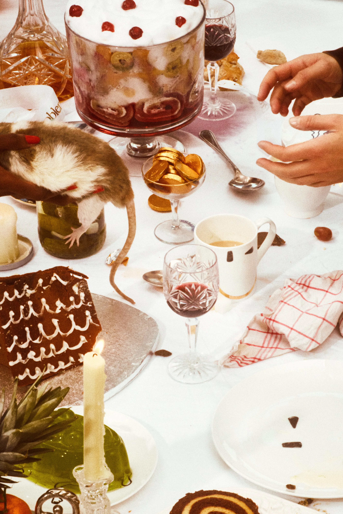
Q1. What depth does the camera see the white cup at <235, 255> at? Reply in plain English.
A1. Depth: 1.21 metres.

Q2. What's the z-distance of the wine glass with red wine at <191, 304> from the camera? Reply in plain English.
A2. Close to 1.10 metres.

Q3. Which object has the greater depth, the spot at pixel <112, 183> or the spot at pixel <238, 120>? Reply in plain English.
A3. The spot at pixel <238, 120>, it's more distant.

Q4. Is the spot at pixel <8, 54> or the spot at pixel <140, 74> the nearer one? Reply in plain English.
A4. Looks like the spot at pixel <140, 74>.

